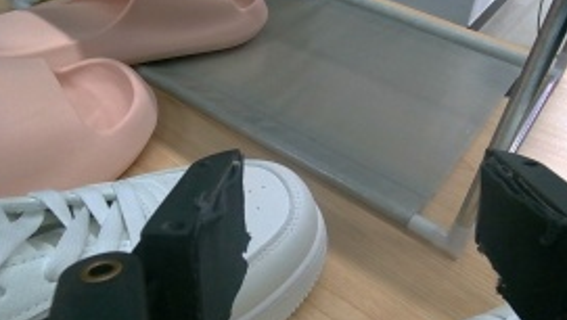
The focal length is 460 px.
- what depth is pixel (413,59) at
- 42.7 cm
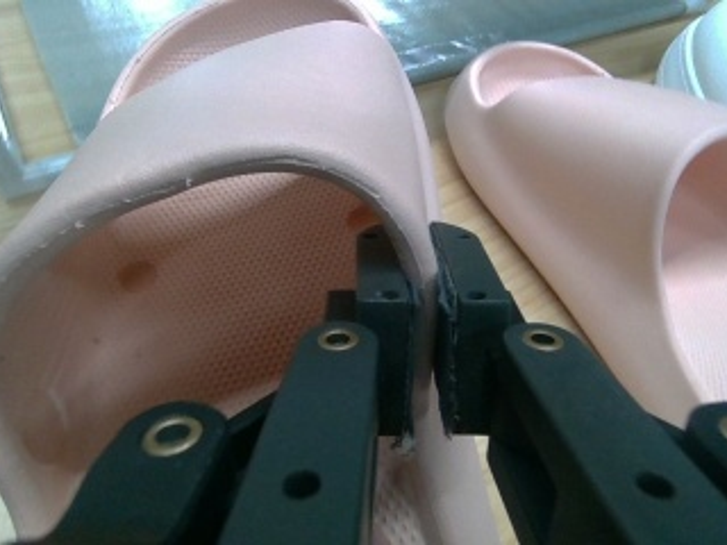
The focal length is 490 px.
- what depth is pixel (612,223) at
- 17.5 cm
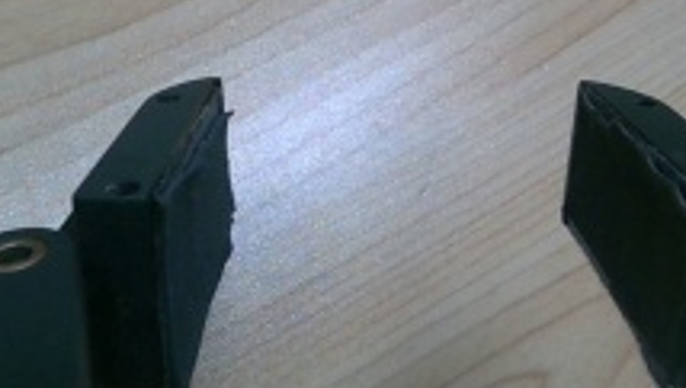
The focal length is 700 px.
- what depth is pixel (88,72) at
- 12.9 cm
